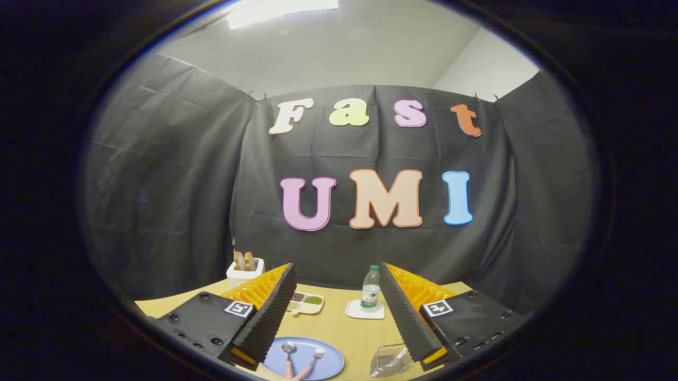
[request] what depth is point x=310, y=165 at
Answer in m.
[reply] 0.878 m
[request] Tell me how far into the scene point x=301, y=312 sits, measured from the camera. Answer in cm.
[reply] 45.8 cm
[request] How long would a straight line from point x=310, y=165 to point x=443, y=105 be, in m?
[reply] 0.919 m
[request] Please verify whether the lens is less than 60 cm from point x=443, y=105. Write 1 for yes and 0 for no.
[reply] 0
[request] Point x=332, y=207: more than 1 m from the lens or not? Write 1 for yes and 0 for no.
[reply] 0
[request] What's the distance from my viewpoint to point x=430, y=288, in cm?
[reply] 8.9 cm
